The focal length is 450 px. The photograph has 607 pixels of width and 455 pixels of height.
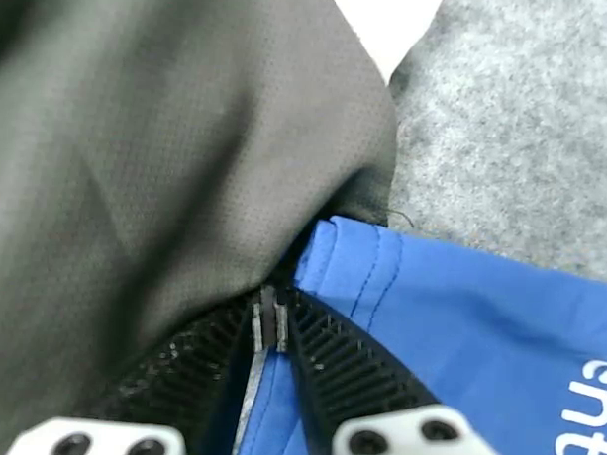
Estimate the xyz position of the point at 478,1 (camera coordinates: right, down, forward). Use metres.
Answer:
(0.049, -0.063, 0.126)

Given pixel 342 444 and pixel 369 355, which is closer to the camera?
pixel 342 444

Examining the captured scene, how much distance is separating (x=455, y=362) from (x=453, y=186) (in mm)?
48

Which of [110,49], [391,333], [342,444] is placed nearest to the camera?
[342,444]

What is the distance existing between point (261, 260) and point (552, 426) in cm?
9.0

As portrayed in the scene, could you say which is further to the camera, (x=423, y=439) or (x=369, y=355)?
(x=369, y=355)

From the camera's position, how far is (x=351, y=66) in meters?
0.109

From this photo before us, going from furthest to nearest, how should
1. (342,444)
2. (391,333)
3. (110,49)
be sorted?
(391,333) → (110,49) → (342,444)

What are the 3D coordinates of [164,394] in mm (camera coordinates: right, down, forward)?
(-26, 31, 85)

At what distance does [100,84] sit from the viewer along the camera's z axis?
9.2 centimetres

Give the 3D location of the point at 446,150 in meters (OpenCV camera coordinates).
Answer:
(0.040, -0.022, 0.128)

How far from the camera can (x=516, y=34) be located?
4.98 inches

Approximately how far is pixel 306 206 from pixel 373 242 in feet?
0.064

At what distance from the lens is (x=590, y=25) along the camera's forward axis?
12.7 cm

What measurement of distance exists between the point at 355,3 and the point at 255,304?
3.34 inches

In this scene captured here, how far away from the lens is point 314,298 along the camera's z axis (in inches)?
4.47

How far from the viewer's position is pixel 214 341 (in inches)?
3.94

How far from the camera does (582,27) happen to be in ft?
0.416

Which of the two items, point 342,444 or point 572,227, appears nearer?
point 342,444

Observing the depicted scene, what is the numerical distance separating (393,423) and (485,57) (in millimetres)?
101

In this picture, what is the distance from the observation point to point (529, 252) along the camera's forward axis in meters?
0.131

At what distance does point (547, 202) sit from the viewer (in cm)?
13.0

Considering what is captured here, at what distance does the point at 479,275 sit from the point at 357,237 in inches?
1.26
